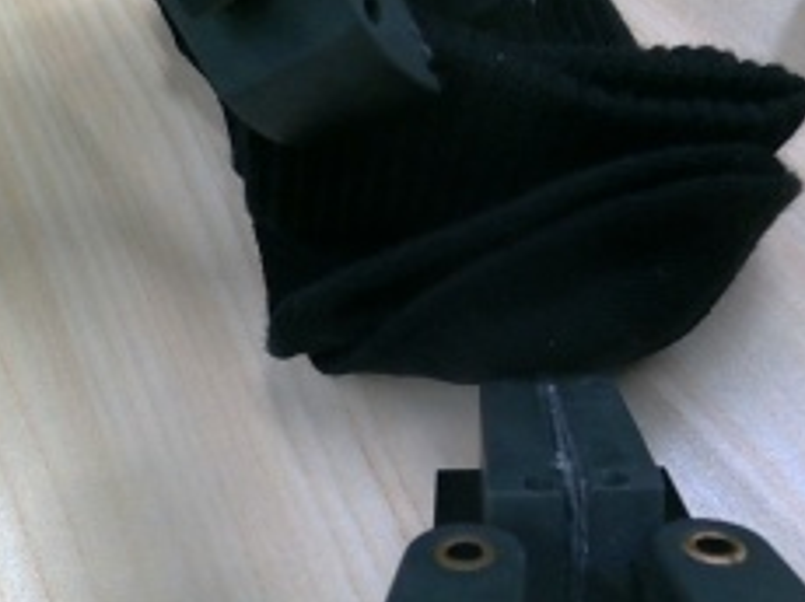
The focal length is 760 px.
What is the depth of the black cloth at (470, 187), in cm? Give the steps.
True size ~ 7.1 cm
Opposite edges: (258, 228), (794, 125)
Size in pixels = sqrt((794 - 258)**2 + (228 - 125)**2) = 546 px
Depth = focal length * true size / size in pixels = 760 * 7.1 / 546 = 9.9 cm
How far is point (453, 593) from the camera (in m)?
0.060
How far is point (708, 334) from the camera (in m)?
0.123
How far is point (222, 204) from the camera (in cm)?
14.8
